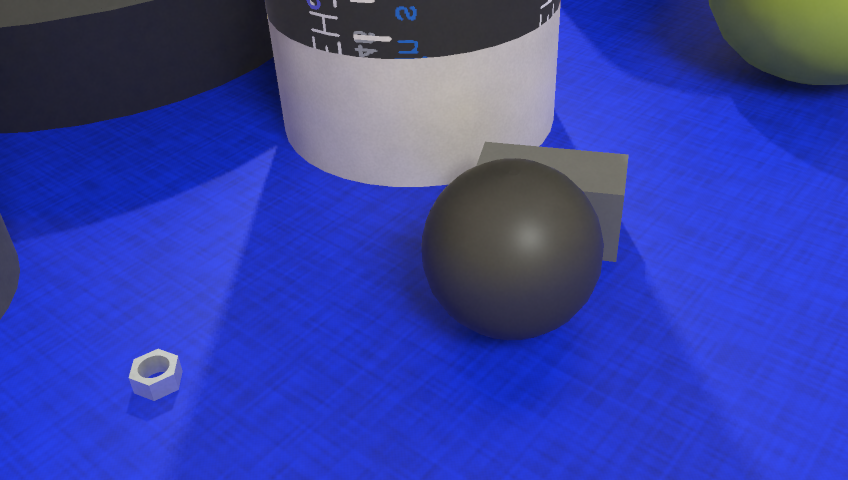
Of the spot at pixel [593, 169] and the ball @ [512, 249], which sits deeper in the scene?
the spot at pixel [593, 169]
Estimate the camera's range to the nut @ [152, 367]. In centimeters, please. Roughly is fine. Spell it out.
nineteen centimetres
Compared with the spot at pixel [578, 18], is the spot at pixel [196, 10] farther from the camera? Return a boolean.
false
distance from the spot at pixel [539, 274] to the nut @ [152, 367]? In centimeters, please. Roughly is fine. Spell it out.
nine centimetres
